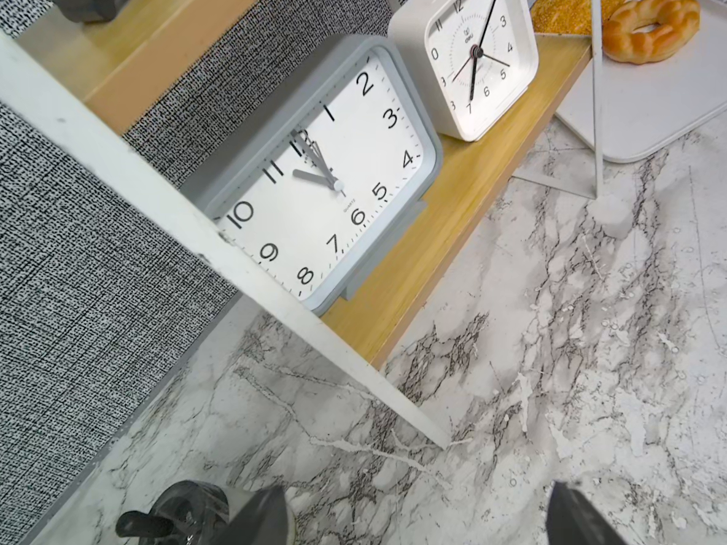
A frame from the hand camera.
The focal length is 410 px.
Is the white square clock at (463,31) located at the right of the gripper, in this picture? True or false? true
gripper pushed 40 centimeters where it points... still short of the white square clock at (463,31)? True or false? false
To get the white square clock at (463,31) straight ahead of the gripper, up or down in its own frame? up
